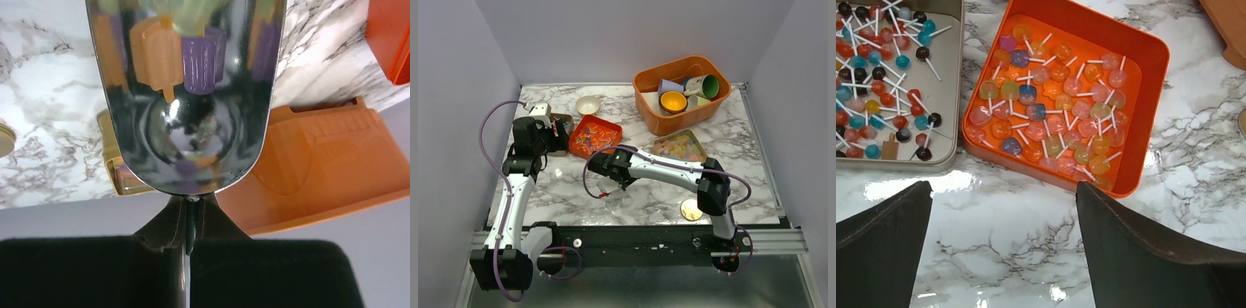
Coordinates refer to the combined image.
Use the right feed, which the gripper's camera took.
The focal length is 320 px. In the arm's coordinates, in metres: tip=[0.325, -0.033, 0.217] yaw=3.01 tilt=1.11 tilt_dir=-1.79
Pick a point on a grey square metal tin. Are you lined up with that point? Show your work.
Grey square metal tin: at (946, 39)
Spot straight below the gripper: (975, 210)
Gap right in the image ≈ -0.038 m
Gap up in the image ≈ 0.191 m
Image right, in the arm's axes = (cos(yaw), sin(yaw)) = (cos(3.01), sin(3.01)) = (-0.991, 0.131)
Image up, in the arm's axes = (-sin(yaw), cos(yaw)) = (-0.131, -0.991)
Move = gap right × image right + gap up × image up = -0.038 × (-0.991, 0.131) + 0.191 × (-0.131, -0.991) = (0.013, -0.194) m
New position = tip + move = (0.325, -0.033) + (0.013, -0.194) = (0.338, -0.227) m
Length of the move = √(0.013² + (-0.194)²) = 0.194 m
Lined up (within 0.02 m)? 0.194 ≥ 0.02, so no
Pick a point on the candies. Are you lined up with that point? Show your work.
Candies: at (856, 64)
Spot straight below the gripper: (975, 210)
Gap right in the image ≈ -0.129 m
Gap up in the image ≈ 0.147 m
Image right, in the arm's axes = (cos(yaw), sin(yaw)) = (cos(3.01), sin(3.01)) = (-0.991, 0.131)
Image up, in the arm's axes = (-sin(yaw), cos(yaw)) = (-0.131, -0.991)
Move = gap right × image right + gap up × image up = -0.129 × (-0.991, 0.131) + 0.147 × (-0.131, -0.991) = (0.109, -0.163) m
New position = tip + move = (0.325, -0.033) + (0.109, -0.163) = (0.434, -0.196) m
Length of the move = √(0.109² + (-0.163)²) = 0.196 m
Lined up (within 0.02 m)? 0.196 ≥ 0.02, so no
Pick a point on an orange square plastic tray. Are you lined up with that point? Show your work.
Orange square plastic tray: at (1142, 113)
Spot straight below the gripper: (975, 210)
Gap right in the image ≈ 0.183 m
Gap up in the image ≈ 0.107 m
Image right, in the arm's axes = (cos(yaw), sin(yaw)) = (cos(3.01), sin(3.01)) = (-0.991, 0.131)
Image up, in the arm's axes = (-sin(yaw), cos(yaw)) = (-0.131, -0.991)
Move = gap right × image right + gap up × image up = 0.183 × (-0.991, 0.131) + 0.107 × (-0.131, -0.991) = (-0.195, -0.082) m
New position = tip + move = (0.325, -0.033) + (-0.195, -0.082) = (0.130, -0.115) m
Length of the move = √((-0.195)² + (-0.082)²) = 0.212 m
Lined up (within 0.02 m)? 0.212 ≥ 0.02, so no
